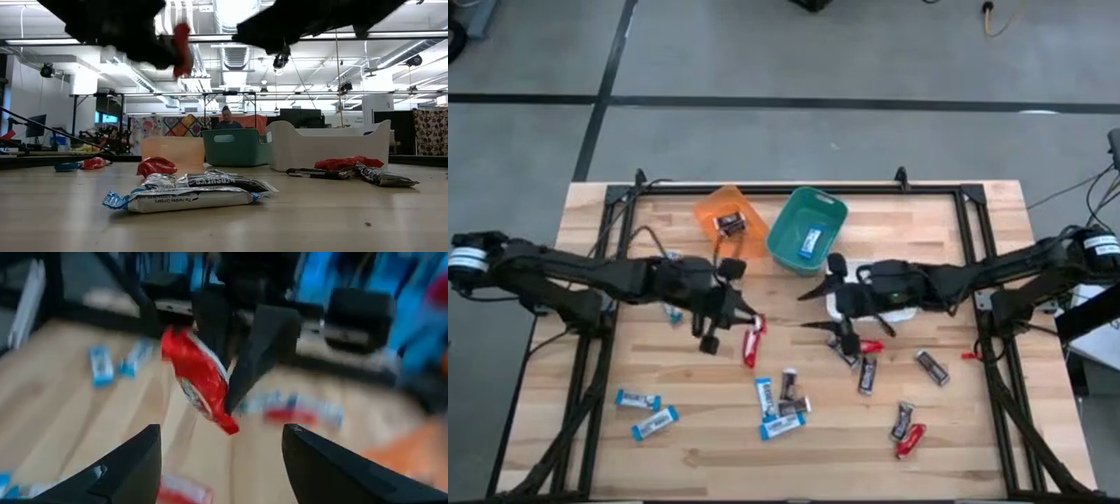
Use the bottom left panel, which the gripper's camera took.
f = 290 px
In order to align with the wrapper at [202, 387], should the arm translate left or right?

left

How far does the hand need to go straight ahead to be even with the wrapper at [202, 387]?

7 cm

